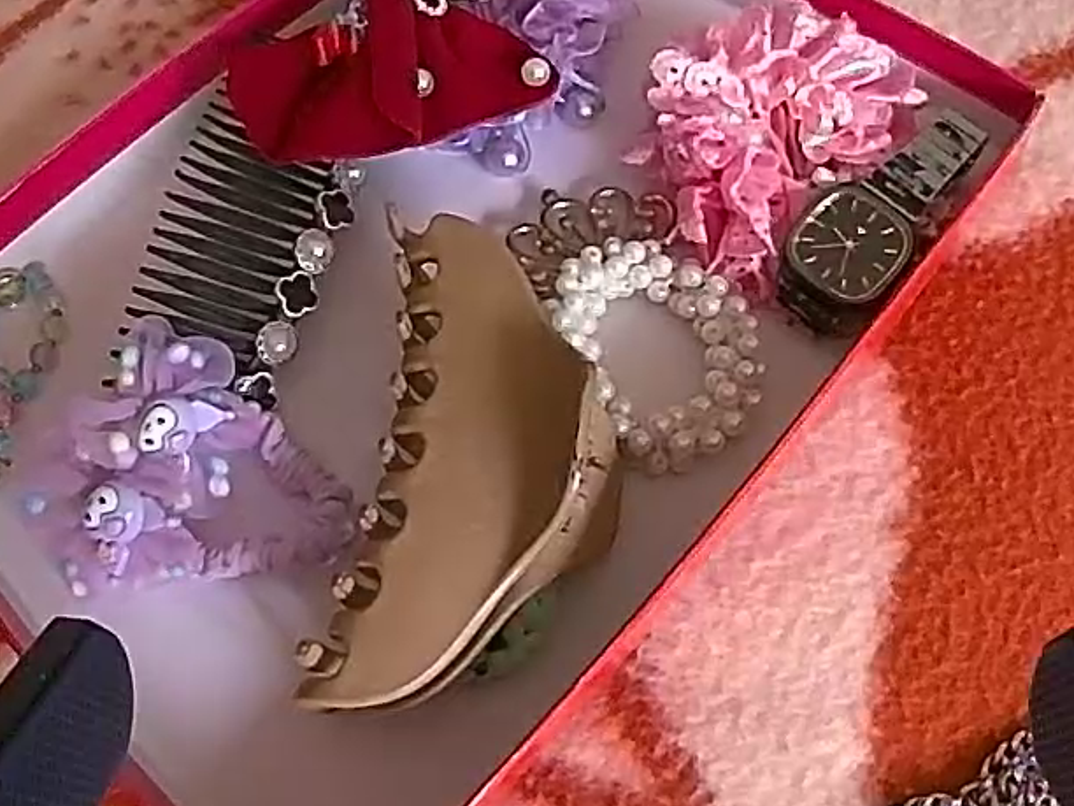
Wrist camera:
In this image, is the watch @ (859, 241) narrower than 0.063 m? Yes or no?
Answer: Yes.
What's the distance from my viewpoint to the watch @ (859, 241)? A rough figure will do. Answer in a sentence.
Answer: The depth of the watch @ (859, 241) is 10 in.
